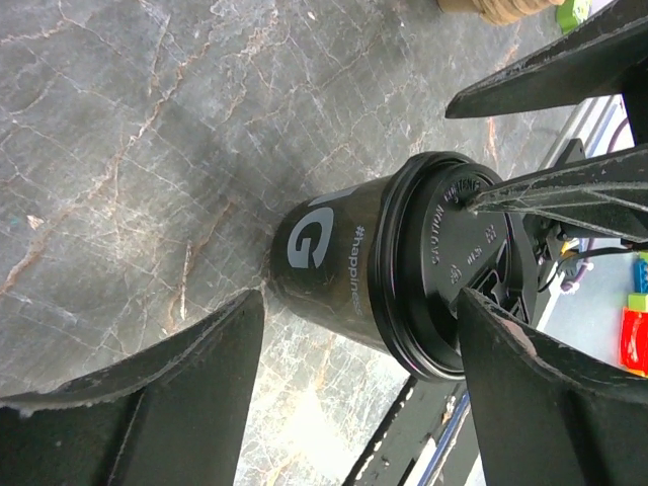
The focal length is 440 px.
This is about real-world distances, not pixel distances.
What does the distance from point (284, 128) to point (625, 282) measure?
2.152 ft

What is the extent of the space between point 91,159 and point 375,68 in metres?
0.174

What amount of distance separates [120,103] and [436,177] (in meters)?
0.127

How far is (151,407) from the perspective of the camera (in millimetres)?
73

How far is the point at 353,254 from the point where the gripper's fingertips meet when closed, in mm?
18

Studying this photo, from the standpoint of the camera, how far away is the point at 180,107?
0.641 feet

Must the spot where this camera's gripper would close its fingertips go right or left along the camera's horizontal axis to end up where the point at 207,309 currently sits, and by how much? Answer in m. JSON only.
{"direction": "left", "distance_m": 0.065}

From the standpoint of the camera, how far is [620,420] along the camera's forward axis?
0.168 ft

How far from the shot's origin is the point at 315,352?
0.805ft

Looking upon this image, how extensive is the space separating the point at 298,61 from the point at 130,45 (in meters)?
0.085

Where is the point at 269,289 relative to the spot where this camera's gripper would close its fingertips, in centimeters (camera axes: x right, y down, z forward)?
(-3.9, 0.4, 7.7)

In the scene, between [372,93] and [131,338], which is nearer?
[131,338]

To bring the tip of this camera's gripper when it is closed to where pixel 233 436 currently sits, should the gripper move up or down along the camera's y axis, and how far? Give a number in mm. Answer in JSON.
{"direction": "down", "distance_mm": 32}

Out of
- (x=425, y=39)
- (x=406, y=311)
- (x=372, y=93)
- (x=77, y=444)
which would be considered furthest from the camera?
(x=425, y=39)

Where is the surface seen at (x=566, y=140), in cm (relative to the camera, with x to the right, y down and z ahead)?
(27.9, -11.8, 47.7)

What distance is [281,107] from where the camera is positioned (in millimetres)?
229

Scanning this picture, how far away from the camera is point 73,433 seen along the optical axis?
55mm

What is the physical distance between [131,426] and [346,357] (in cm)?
20.3

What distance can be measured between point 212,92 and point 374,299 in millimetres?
125

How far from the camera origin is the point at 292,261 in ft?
0.651

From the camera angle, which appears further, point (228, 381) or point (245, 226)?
point (245, 226)

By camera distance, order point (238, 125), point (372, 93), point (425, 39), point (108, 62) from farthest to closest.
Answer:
point (425, 39), point (372, 93), point (238, 125), point (108, 62)

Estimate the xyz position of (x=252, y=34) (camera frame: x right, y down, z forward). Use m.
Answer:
(-0.034, -0.102, 0.217)

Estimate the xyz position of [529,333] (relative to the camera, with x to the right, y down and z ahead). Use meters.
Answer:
(0.048, 0.021, 0.097)

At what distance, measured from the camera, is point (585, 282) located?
0.522 m

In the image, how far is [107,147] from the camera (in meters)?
0.178
